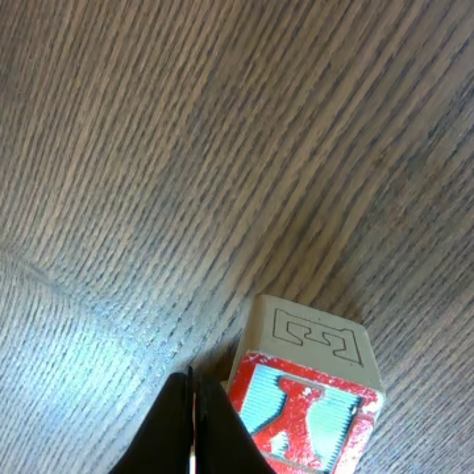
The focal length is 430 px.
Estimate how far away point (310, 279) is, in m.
0.113
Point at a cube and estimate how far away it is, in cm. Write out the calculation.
Location: (307, 394)
Endpoints: (232, 370), (376, 416)
Span in pixels = sqrt((376 - 232)^2 + (416 - 370)^2) = 151 px
Actual span ≈ 3.0 cm
Depth = focal length * actual span / span in pixels = 430 * 3.0 / 151 = 8.5 cm
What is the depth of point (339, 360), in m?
0.093
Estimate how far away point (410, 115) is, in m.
0.097
